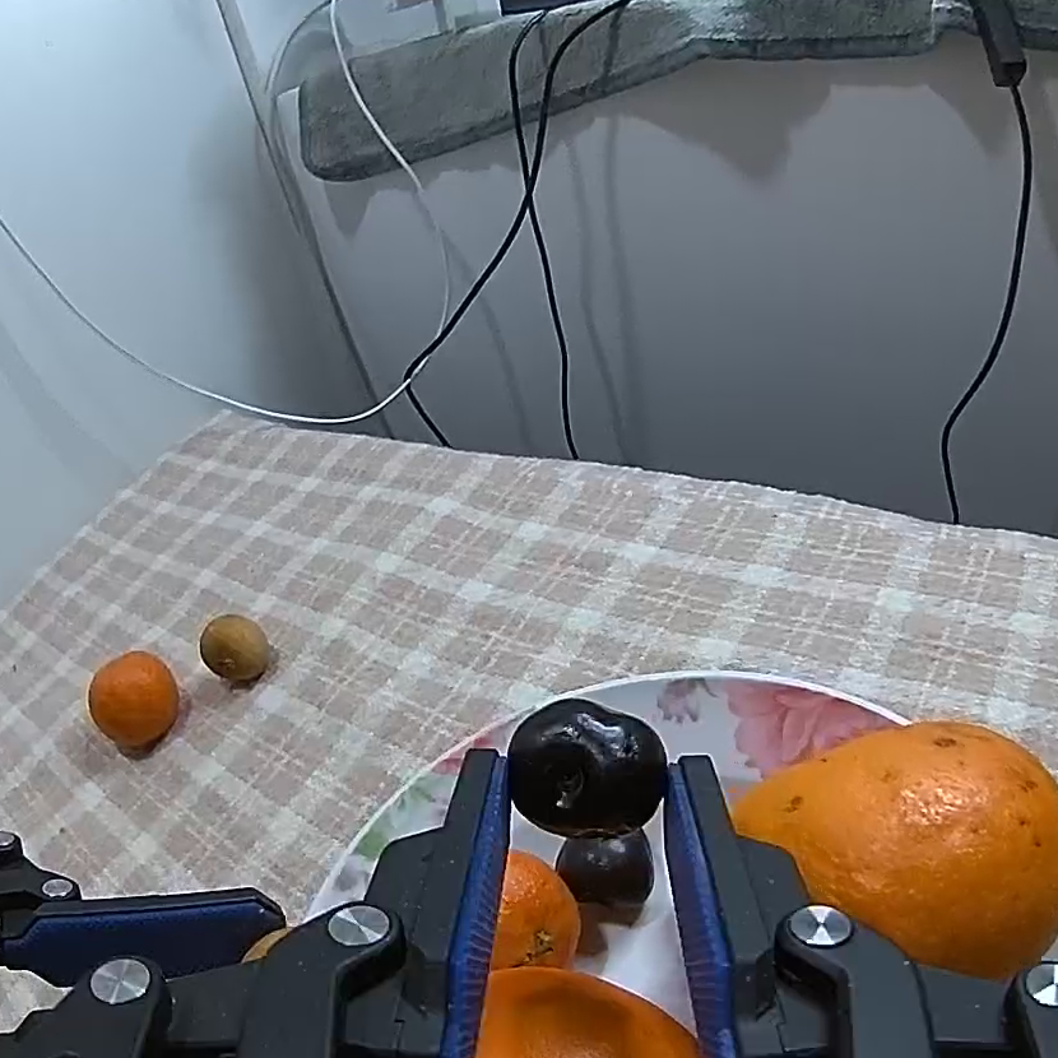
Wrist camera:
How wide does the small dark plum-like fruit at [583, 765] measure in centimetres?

I'd put it at 2.4 centimeters.

